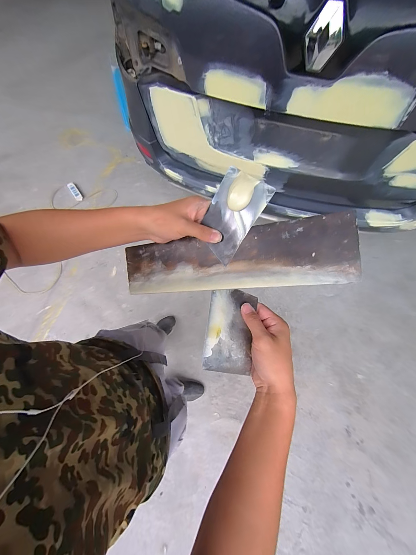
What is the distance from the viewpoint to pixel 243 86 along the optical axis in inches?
26.02

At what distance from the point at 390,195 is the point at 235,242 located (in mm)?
918

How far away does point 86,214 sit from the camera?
355 millimetres

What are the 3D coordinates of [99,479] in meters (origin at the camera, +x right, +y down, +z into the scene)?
(-0.125, 0.234, 0.258)

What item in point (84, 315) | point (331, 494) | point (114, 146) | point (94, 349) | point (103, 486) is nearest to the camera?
point (103, 486)

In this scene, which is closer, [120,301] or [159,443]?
[159,443]

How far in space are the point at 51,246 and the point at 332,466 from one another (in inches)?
59.54

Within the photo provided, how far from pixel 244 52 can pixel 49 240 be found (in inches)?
45.45

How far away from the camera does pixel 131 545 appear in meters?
1.01

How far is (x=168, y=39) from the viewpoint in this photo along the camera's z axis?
0.70 metres

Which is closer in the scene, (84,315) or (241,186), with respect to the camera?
(241,186)

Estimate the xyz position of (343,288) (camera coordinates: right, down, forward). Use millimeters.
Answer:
(846, 68, 1396)

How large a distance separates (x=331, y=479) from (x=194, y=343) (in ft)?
3.05

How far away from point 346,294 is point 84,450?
1.55 meters

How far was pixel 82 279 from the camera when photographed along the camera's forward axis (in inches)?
59.65

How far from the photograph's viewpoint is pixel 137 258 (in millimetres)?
413

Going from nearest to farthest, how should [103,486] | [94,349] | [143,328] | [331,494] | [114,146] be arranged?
[103,486], [94,349], [143,328], [331,494], [114,146]

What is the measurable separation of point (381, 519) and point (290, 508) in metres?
0.42

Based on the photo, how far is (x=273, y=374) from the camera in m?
0.30

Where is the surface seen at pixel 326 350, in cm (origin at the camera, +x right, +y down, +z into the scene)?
(67.8, 41.8, 127.8)

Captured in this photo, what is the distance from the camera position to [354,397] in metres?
1.20

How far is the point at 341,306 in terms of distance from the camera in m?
1.39

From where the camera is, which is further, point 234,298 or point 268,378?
point 234,298
